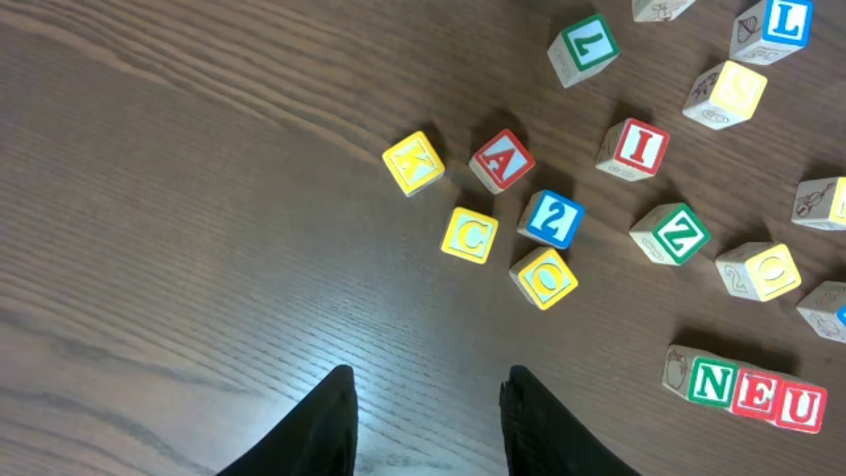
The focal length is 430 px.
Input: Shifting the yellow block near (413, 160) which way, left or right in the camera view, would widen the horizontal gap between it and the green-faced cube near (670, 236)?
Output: left
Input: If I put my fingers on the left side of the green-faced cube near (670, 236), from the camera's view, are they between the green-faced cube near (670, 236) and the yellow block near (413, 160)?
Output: yes
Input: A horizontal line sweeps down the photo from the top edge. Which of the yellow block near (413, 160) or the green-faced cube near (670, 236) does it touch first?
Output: the yellow block
